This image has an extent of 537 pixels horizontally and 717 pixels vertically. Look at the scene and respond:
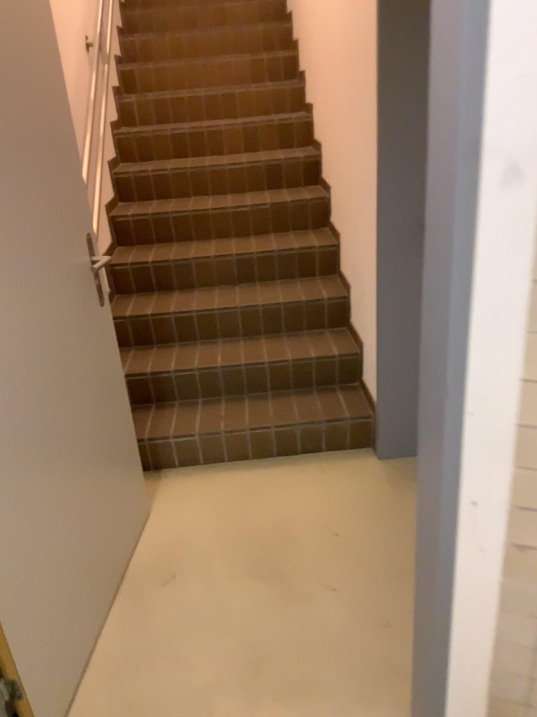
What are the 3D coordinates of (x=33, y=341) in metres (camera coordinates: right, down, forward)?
(-0.55, -0.02, 1.39)

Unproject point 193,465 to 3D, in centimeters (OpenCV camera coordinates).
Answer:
(-31, 48, 247)

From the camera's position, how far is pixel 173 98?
12.1 feet

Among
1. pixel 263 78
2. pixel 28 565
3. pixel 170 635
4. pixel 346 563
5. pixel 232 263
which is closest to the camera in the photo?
pixel 28 565

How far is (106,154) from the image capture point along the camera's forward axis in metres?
3.04

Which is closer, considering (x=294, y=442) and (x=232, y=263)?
(x=294, y=442)

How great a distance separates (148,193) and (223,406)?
1.43m

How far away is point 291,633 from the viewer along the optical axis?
1.71 metres

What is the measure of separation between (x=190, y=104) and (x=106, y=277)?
140cm

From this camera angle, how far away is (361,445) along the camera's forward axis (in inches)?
99.0

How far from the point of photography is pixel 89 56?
10.1 feet

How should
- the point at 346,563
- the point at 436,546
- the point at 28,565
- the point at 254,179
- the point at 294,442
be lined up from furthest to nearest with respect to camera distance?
the point at 254,179, the point at 294,442, the point at 346,563, the point at 28,565, the point at 436,546

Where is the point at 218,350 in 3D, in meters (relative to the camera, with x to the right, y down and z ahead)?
(-0.23, 0.00, 2.72)

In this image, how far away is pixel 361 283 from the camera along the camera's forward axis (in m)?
2.47

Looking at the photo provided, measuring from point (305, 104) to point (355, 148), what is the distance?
157 centimetres

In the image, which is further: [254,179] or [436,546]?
[254,179]

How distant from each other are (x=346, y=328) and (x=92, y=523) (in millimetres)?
1563

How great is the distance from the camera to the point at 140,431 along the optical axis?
8.18 ft

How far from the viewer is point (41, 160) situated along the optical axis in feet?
4.89

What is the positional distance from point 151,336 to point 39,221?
1.37 m

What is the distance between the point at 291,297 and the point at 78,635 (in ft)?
5.66

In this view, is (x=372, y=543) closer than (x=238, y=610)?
No

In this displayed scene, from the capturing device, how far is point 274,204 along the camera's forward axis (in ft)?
10.5
